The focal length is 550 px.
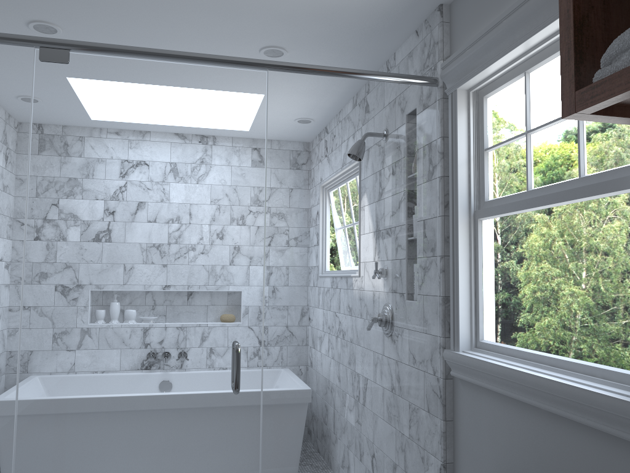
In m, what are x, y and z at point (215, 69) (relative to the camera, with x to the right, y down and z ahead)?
(-1.15, -1.94, 6.32)

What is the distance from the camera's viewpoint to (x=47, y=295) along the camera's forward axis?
5757 millimetres

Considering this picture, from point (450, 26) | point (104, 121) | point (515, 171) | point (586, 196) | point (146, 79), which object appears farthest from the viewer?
point (515, 171)

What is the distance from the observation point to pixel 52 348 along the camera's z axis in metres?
5.52

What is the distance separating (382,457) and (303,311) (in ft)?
7.11

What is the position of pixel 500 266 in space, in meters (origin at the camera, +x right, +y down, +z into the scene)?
(4.47, 0.72, 13.14)

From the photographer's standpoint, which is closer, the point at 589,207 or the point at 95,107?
the point at 95,107

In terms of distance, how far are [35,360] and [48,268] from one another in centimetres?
100

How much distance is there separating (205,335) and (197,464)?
59.6 inches

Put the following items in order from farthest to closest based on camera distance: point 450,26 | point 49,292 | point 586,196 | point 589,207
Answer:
point 589,207
point 49,292
point 450,26
point 586,196

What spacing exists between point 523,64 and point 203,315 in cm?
489

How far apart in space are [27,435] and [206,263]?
249 cm

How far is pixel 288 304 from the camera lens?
6408 millimetres

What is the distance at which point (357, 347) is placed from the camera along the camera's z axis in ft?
17.6

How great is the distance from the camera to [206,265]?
6.30m

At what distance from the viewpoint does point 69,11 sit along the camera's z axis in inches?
93.4

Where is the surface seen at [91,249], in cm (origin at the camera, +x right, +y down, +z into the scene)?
(-249, 14, 608)

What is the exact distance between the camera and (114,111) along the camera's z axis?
6769 mm

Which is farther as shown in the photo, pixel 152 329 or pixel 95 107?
pixel 95 107

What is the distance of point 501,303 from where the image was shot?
12926 millimetres

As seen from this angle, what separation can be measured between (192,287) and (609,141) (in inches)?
427

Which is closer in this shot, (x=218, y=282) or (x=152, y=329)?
(x=152, y=329)

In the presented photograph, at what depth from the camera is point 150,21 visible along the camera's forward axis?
2.46 m
